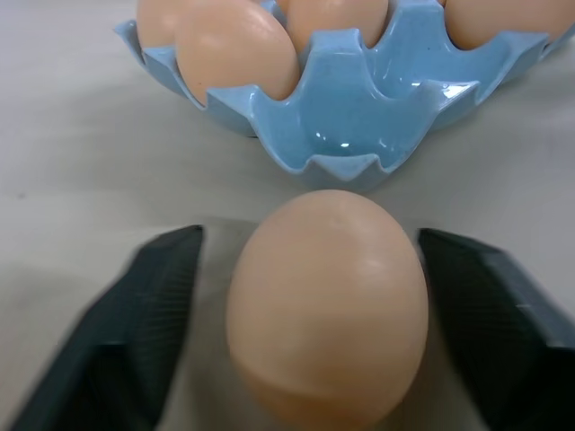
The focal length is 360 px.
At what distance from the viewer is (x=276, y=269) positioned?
7.2cm

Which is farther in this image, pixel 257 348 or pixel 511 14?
pixel 511 14

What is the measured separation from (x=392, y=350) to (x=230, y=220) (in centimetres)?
6.4

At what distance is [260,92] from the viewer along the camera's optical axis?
110mm

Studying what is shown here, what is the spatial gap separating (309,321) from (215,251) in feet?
0.156

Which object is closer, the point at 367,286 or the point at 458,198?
the point at 367,286

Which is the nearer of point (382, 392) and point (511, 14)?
point (382, 392)

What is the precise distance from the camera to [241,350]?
0.070 m

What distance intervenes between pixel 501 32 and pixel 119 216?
147 millimetres

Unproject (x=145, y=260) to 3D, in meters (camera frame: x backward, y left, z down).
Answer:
(-0.075, 0.030, 0.009)

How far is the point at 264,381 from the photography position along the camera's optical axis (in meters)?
0.066

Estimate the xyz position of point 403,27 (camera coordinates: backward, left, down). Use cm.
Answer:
(-13.0, -4.3, -7.1)

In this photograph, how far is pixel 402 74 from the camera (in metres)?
0.133

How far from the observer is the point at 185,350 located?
0.083m

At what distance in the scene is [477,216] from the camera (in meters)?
0.105

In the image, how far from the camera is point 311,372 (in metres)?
0.063

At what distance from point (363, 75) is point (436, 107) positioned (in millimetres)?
27

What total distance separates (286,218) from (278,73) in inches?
2.41

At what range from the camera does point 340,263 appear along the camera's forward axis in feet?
0.227

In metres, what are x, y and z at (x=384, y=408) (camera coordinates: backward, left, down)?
(-0.066, -0.018, 0.036)

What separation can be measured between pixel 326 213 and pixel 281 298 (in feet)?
0.070
